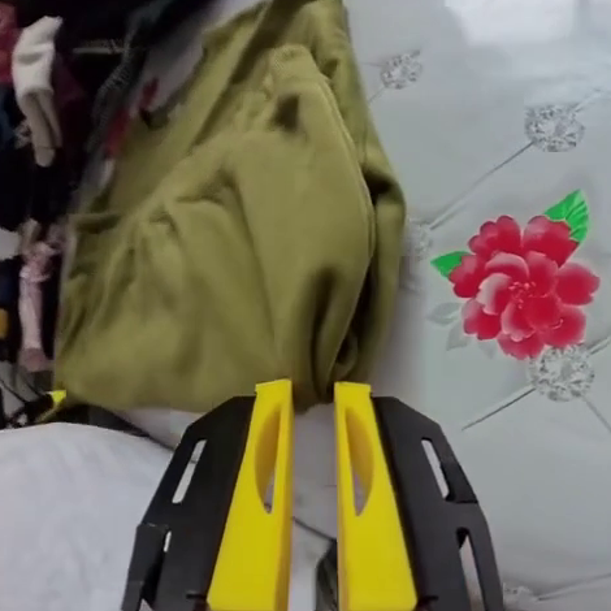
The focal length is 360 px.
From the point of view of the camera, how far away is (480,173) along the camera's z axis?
0.624 ft

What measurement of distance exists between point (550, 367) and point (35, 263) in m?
1.101

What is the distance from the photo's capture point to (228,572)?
0.055m

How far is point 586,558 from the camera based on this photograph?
0.377 feet

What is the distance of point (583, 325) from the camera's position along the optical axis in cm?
14.5

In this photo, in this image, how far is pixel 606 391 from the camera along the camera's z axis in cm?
13.2

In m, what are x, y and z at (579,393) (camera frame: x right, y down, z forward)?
(0.130, 0.034, 0.140)

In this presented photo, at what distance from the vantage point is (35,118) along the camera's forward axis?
0.610 m

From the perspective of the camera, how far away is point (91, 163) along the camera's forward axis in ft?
2.572

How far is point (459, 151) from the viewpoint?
19.9cm

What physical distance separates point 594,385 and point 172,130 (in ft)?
1.619

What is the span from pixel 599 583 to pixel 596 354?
0.114 meters

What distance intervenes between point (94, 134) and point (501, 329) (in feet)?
3.000

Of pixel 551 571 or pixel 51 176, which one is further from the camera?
pixel 51 176

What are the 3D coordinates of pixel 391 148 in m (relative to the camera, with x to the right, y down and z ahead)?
(0.056, -0.105, 0.231)

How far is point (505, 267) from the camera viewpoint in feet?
0.578

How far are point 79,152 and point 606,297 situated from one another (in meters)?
0.991

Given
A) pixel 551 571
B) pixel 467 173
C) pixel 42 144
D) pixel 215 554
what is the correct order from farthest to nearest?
pixel 42 144 → pixel 467 173 → pixel 551 571 → pixel 215 554

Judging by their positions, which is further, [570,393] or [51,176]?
[51,176]

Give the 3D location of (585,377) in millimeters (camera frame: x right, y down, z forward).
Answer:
(132, 26, 140)

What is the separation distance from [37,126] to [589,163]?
92.0 cm

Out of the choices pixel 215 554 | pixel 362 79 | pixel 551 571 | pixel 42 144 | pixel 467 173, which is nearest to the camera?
pixel 215 554

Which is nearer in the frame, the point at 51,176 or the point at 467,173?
the point at 467,173
